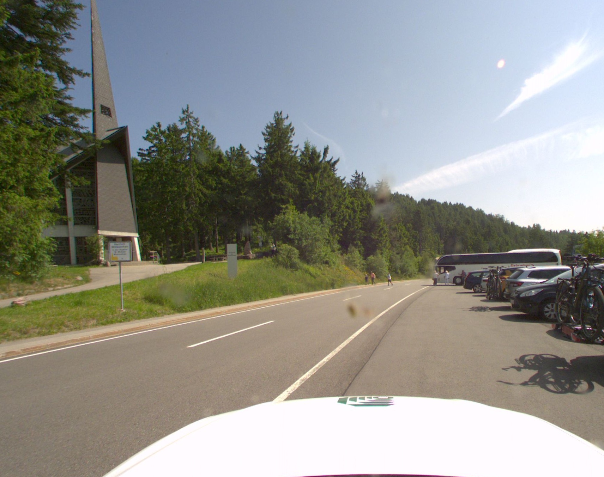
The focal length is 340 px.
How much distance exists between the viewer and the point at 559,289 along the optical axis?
5250 millimetres

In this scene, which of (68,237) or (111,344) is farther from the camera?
(68,237)

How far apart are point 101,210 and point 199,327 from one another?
2871cm

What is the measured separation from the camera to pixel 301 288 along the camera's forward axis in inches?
1151

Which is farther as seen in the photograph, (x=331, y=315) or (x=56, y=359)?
(x=331, y=315)

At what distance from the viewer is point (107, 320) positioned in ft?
44.9

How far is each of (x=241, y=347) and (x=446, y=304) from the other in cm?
1003

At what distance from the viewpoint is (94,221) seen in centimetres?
3611

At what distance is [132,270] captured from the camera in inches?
1167

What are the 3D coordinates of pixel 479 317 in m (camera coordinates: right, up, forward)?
(5.45, -2.37, 9.57)

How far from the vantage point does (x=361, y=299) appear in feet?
62.8

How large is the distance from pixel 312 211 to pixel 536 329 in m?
40.1

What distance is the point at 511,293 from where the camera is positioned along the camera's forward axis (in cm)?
964

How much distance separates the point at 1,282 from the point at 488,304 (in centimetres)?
2163

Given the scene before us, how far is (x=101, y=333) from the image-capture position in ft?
34.7

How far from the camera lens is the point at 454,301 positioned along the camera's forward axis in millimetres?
14977

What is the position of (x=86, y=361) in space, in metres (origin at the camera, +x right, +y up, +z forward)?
(-4.03, -2.36, 7.23)

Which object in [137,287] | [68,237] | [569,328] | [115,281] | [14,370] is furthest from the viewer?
[68,237]

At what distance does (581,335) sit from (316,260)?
1462 inches

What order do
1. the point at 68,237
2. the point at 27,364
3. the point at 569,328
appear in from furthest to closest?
the point at 68,237
the point at 27,364
the point at 569,328

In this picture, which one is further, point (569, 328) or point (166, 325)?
point (166, 325)

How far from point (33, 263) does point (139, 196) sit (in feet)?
123

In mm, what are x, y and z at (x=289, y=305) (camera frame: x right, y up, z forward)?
(-506, -3491, 18246)
